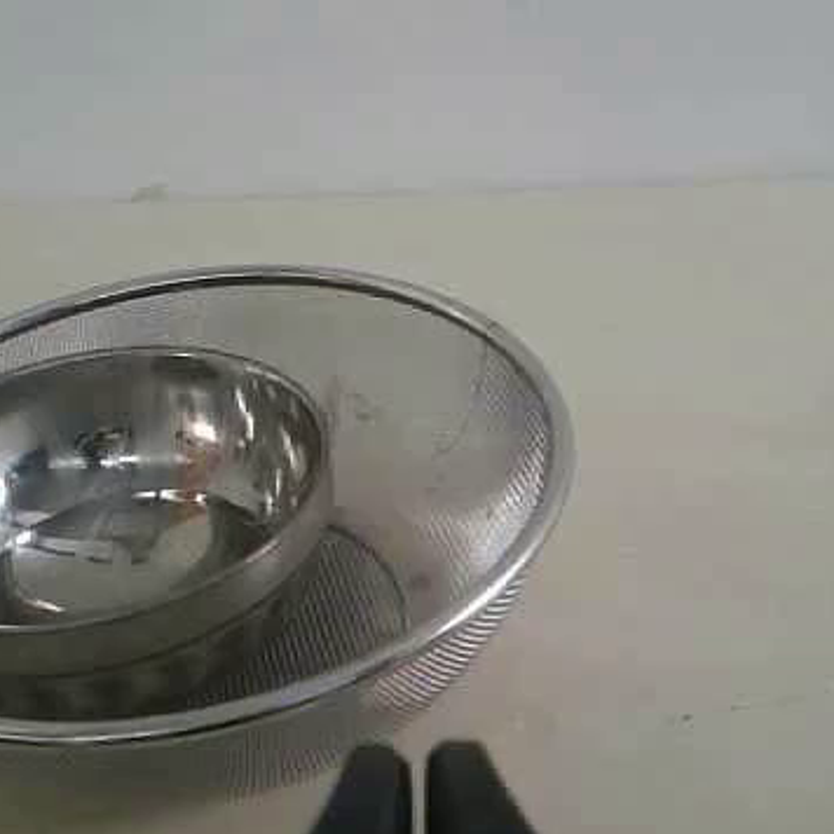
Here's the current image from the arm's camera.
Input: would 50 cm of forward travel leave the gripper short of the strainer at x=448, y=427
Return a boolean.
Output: false
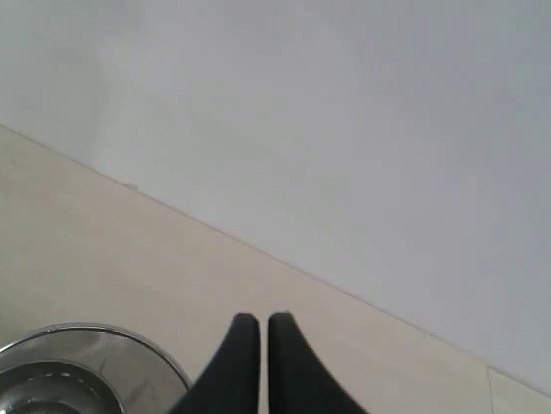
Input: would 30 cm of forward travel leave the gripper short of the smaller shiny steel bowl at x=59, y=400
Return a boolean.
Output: false
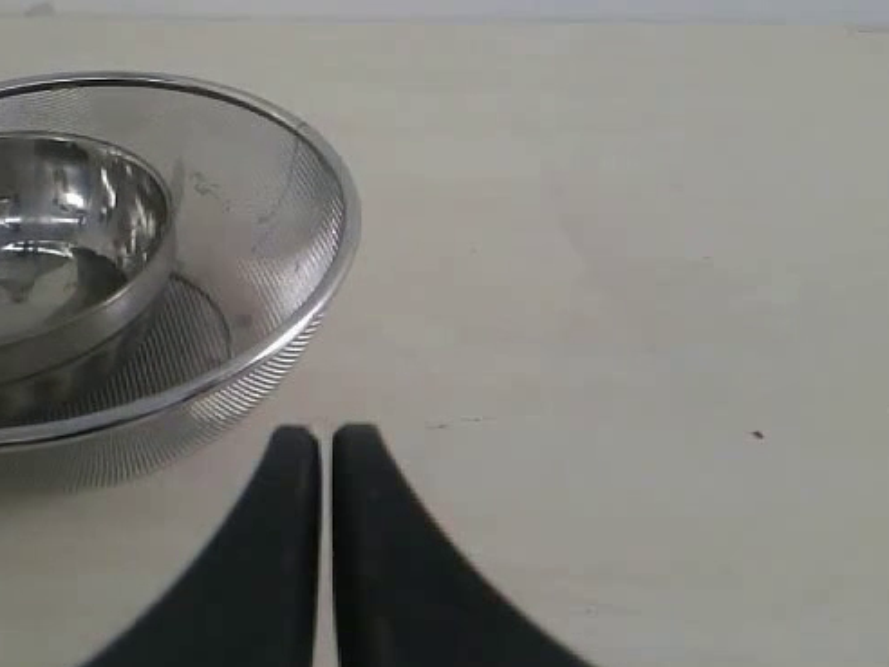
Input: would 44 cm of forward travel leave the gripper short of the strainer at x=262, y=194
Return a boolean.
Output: false
